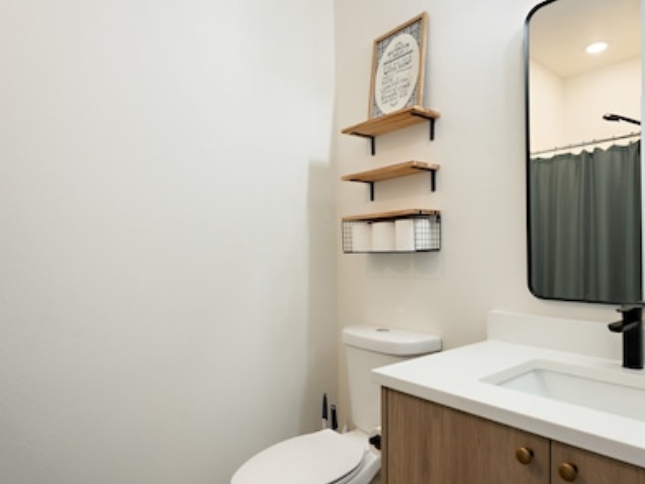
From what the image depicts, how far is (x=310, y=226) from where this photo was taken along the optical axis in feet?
6.88

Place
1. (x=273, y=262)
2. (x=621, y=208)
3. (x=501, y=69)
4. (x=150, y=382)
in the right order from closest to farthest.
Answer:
(x=621, y=208) < (x=501, y=69) < (x=150, y=382) < (x=273, y=262)

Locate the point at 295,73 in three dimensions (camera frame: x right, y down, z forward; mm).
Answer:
(-108, -781, 2058)

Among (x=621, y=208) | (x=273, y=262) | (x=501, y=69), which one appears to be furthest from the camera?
(x=273, y=262)

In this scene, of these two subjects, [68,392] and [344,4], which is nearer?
[68,392]

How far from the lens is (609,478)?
68 centimetres

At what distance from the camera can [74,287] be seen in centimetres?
155

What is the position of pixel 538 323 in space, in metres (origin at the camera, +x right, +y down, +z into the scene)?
(0.68, 0.25, 1.27)

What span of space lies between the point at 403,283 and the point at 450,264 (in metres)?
0.25

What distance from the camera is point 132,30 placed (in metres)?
1.66

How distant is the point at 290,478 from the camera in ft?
4.35

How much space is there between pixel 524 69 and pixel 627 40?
30 centimetres

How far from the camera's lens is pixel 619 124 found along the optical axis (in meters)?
1.12

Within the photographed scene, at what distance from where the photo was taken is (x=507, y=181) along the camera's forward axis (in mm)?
1407

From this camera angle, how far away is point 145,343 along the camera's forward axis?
1667 millimetres

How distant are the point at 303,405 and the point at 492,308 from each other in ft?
3.42

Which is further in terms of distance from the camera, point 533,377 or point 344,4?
point 344,4

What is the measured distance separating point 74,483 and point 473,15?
2.09m

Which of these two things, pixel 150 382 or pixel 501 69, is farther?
pixel 150 382

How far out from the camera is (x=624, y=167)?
1115mm

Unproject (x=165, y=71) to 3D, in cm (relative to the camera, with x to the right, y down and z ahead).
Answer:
(-57, -63, 172)

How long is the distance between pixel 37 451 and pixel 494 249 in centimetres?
160

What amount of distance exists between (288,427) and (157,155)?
1.27m
